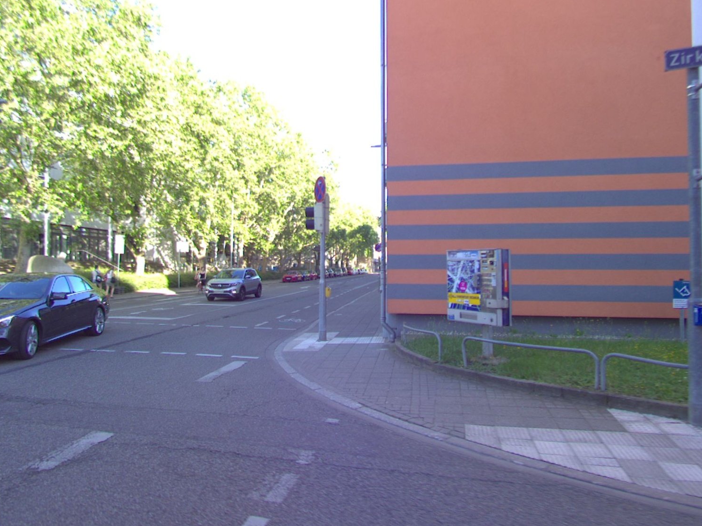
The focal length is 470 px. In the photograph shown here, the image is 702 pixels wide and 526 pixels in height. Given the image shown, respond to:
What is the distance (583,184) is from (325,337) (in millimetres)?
6352

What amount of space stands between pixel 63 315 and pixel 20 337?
4.20 ft

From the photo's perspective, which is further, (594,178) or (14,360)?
(594,178)

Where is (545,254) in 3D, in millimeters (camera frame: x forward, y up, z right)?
(8856, 153, 3568)

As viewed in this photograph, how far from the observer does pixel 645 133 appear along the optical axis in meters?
8.67

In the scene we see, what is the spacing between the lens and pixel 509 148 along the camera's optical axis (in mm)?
8984

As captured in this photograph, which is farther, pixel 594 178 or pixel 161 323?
pixel 161 323

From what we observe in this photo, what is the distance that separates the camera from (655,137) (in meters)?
8.70

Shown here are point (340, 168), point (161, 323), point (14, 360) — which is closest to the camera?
point (14, 360)

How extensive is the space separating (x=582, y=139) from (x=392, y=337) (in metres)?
5.24

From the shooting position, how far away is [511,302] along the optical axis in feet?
20.7

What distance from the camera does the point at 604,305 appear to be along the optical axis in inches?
343

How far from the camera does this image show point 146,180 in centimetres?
3007

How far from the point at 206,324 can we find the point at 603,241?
1052 cm

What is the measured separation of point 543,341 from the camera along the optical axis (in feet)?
26.9

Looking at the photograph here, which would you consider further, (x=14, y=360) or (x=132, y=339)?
(x=132, y=339)

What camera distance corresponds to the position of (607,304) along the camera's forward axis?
871 centimetres

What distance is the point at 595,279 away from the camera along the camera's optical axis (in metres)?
8.74

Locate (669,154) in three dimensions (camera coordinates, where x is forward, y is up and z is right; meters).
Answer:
(8.62, 1.88, 5.64)

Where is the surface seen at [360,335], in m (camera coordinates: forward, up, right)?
(11.54, -1.71, 0.24)

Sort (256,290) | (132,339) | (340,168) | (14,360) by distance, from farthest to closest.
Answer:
(340,168)
(256,290)
(132,339)
(14,360)

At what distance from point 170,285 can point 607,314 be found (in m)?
31.9

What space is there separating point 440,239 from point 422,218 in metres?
0.53
